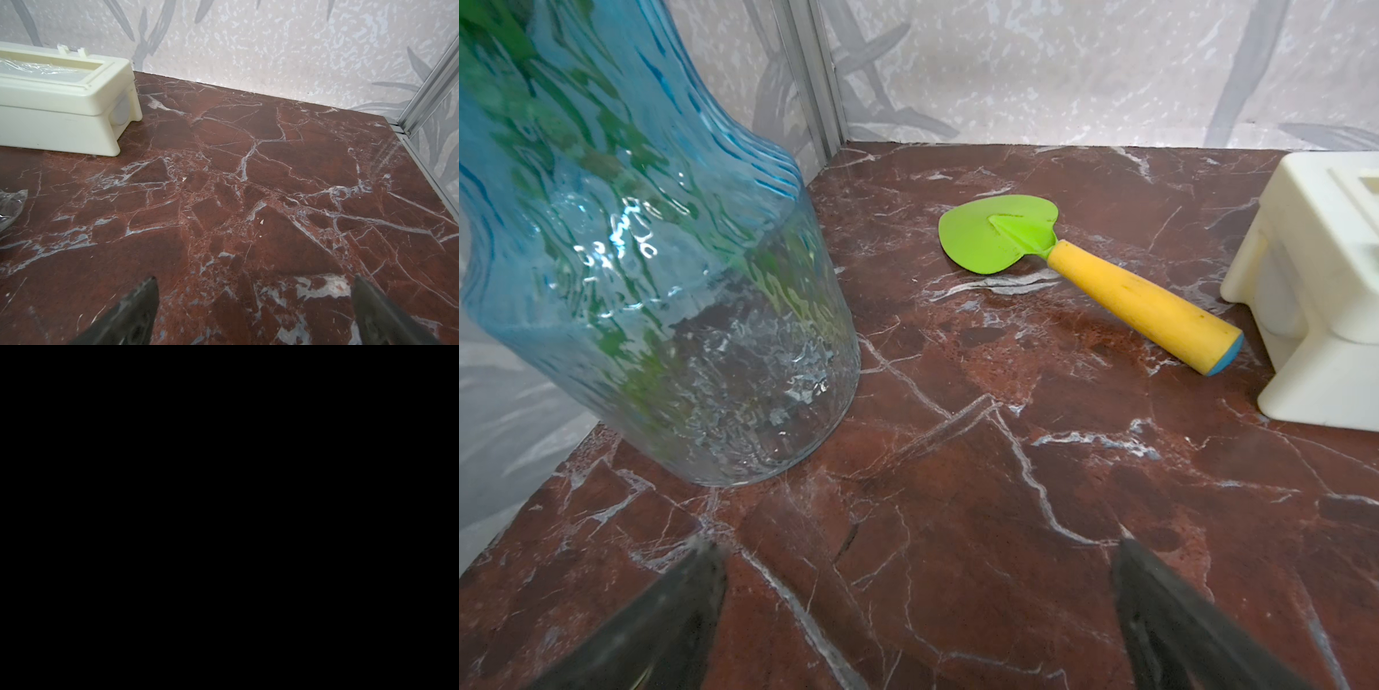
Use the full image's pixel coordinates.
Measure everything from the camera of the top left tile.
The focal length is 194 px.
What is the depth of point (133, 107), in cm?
26.8
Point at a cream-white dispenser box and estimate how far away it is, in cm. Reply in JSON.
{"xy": [59, 107], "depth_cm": 18.6}
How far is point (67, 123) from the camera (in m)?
0.199
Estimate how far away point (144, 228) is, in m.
0.185
